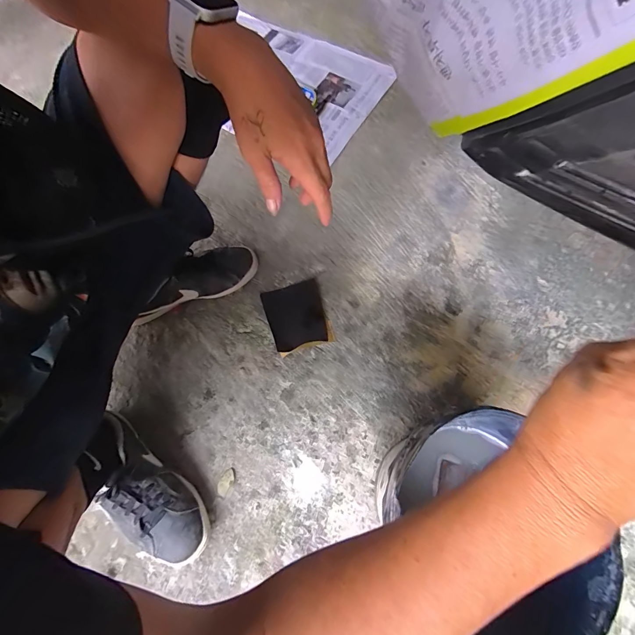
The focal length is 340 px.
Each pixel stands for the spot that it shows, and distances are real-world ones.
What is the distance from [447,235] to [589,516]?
0.624 m

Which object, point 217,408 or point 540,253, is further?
point 540,253

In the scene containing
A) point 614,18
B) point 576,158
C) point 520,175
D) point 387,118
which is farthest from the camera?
point 387,118

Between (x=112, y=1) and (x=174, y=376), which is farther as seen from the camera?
(x=174, y=376)

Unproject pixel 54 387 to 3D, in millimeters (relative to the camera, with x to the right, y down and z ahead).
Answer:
(-289, 76, 370)

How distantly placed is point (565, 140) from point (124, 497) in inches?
24.45

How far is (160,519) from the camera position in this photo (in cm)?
49.9

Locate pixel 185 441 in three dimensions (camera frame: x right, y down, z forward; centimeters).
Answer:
(-23.0, 21.6, 58.8)

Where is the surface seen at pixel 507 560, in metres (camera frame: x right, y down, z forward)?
(0.099, 0.127, 0.176)

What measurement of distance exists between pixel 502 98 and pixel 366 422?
0.507 metres

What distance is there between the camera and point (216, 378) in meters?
0.629

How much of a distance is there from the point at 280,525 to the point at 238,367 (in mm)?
272

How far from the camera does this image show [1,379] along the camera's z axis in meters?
0.237

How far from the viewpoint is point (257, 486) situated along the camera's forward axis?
560 millimetres

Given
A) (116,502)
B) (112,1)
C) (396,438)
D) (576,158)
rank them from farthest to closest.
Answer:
(396,438) → (116,502) → (112,1) → (576,158)

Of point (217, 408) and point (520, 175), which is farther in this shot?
point (217, 408)

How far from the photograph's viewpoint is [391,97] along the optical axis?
83.5cm

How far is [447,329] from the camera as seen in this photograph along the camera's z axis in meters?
0.644

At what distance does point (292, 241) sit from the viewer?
720mm

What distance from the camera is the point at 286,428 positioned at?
1.944 ft

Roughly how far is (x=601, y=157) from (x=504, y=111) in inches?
2.29

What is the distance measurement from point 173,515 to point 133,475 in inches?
3.49

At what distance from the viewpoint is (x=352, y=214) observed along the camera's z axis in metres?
0.740
